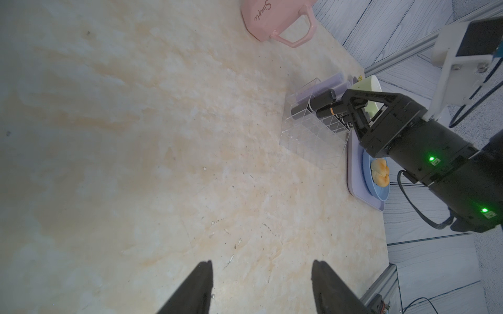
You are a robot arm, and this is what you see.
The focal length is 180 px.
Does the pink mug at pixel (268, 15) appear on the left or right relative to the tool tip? right
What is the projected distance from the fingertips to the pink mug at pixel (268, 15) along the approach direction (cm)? 26.7 centimetres
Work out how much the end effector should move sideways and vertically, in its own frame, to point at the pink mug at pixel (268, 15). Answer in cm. right 1.6 centimetres, up 15.8 centimetres
